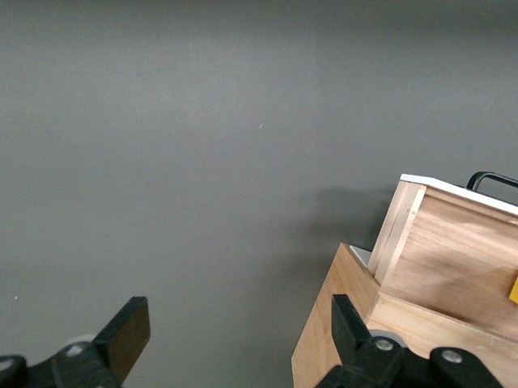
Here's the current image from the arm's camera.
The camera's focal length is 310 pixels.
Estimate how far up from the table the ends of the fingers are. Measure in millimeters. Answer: 405
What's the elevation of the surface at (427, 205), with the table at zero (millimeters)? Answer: 121
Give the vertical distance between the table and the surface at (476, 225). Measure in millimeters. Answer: 123
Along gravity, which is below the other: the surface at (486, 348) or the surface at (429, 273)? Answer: surface at (429, 273)
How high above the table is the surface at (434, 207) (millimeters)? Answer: 122
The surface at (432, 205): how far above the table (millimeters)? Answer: 122
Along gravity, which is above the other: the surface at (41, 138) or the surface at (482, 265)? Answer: surface at (482, 265)
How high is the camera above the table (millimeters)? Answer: 555
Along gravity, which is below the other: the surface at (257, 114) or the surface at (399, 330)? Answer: surface at (257, 114)
